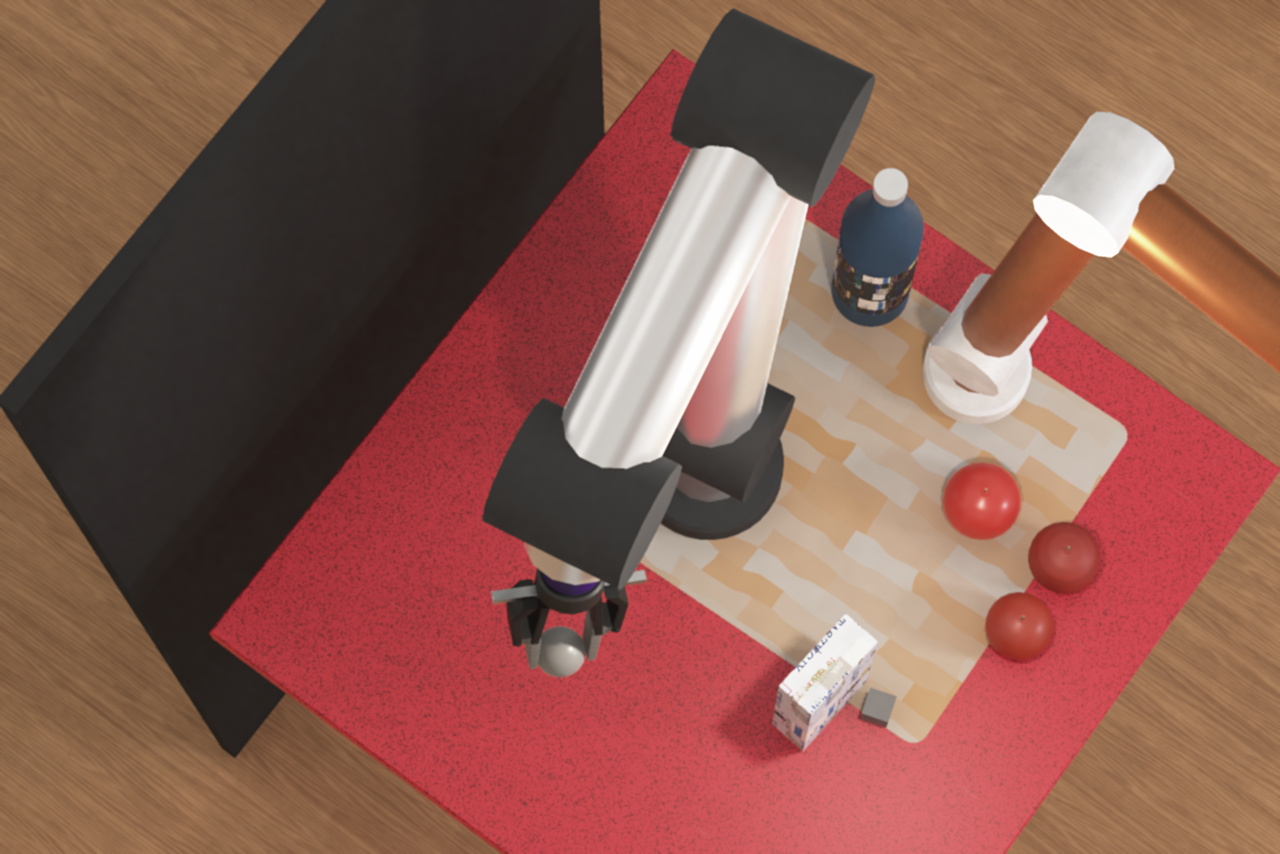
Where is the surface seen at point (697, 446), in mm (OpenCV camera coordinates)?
(51, 17, 3124)

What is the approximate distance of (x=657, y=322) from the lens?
102.80 inches

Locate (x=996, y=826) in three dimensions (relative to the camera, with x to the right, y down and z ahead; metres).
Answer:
(0.331, 0.371, 3.238)

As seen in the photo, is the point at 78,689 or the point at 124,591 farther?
the point at 78,689

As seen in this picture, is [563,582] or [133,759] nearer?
[563,582]

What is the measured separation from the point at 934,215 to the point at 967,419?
43.26 inches

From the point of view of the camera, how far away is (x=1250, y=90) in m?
4.437

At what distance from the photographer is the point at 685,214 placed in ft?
8.525

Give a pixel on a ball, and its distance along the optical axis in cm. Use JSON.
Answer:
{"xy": [561, 651], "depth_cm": 288.9}

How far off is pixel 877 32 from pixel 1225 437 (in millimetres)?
1260

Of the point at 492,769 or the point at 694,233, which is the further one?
the point at 492,769

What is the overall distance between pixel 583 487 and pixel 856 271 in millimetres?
671

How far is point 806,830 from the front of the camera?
10.622ft

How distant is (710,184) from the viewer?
2.588m

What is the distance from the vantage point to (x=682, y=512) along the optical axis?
3.284 metres

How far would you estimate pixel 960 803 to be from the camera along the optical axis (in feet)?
10.643

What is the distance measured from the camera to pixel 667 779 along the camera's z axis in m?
3.251

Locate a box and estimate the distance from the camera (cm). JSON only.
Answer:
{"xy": [824, 682], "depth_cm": 309.3}

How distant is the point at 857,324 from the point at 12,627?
1.359 metres
